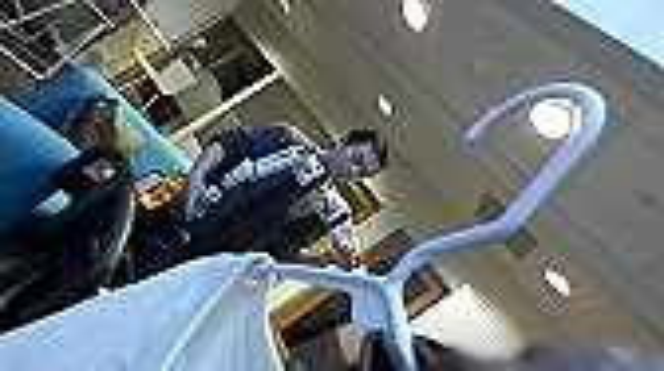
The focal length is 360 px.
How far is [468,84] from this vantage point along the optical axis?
2.69m

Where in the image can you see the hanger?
(476,238)

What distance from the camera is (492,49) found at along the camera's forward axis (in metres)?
2.34

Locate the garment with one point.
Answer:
(148, 317)

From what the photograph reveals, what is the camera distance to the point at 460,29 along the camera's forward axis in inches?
97.15

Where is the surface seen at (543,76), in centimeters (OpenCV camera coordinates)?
(132.2, -72.5, 215.5)

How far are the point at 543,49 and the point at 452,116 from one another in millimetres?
999

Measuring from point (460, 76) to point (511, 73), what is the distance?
454mm

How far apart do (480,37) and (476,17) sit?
0.430 ft

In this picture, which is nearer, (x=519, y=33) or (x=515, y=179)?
(x=519, y=33)

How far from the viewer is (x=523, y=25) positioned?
6.818ft

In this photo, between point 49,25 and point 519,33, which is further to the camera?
point 49,25

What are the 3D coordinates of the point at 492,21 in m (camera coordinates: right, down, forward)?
(1.041, -1.099, 2.228)

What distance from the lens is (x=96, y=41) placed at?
9.922 ft

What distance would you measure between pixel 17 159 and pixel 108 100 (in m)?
0.81

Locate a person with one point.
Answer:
(266, 199)

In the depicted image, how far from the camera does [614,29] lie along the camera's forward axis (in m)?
1.75

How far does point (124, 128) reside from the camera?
5.200 ft

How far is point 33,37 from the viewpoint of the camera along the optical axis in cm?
289.8
